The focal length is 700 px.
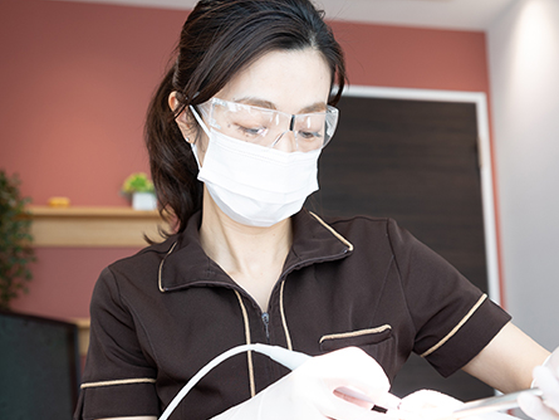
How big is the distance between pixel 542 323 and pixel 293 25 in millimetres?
2625

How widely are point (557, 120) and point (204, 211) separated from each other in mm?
2384

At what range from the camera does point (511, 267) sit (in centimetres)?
366

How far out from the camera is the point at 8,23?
360 centimetres

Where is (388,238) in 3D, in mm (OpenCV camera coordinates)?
(199, 51, 1271)

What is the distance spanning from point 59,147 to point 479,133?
2.25 m

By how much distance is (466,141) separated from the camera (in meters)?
3.90

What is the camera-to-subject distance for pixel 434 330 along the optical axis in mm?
1204

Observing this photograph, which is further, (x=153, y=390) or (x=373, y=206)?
(x=373, y=206)

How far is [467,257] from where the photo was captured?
376 cm

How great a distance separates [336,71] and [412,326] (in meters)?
0.50

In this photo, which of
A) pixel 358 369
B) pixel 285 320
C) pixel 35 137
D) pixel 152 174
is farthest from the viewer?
pixel 35 137

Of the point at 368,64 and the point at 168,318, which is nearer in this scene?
the point at 168,318

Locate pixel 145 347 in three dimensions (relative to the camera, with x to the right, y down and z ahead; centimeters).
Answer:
(-22, 23, 115)

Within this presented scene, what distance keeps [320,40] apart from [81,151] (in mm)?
2547

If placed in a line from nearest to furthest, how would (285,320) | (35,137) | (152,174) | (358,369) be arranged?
(358,369), (285,320), (152,174), (35,137)

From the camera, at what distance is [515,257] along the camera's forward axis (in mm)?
3625

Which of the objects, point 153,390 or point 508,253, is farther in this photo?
point 508,253

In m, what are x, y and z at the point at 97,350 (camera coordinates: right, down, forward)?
(-0.30, 0.23, 1.17)

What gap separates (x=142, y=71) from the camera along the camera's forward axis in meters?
3.69

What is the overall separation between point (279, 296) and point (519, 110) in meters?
2.81

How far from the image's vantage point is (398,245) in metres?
1.24

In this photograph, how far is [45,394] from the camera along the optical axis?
111 inches
